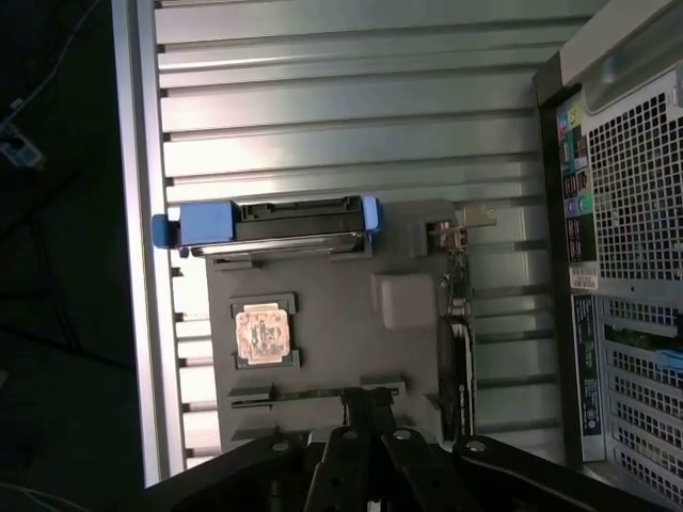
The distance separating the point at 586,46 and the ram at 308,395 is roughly 33 cm.
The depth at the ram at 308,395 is 35 cm.
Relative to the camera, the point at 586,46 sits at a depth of 28 cm.
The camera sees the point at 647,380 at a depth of 30 cm.
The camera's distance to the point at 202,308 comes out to 37 cm.
